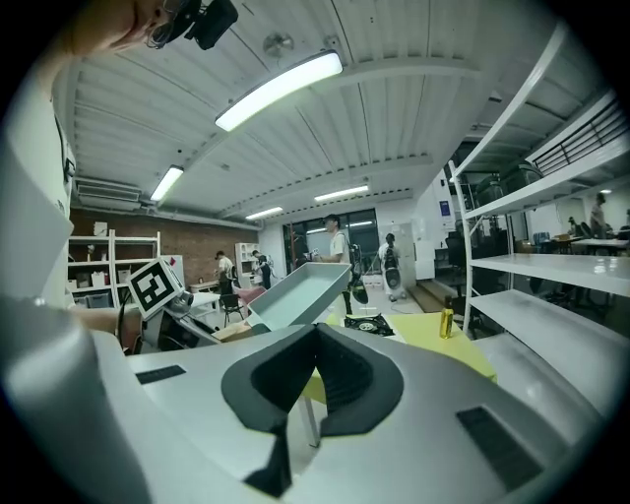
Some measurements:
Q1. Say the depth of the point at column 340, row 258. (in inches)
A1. roughly 67.5 in

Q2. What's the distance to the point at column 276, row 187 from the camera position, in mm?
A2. roughly 3225 mm

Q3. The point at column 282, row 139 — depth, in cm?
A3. roughly 179.5 cm

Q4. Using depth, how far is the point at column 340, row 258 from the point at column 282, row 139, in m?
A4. roughly 1.843 m

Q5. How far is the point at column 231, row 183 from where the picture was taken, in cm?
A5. roughly 271.9 cm

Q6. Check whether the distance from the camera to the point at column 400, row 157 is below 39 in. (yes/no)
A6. no

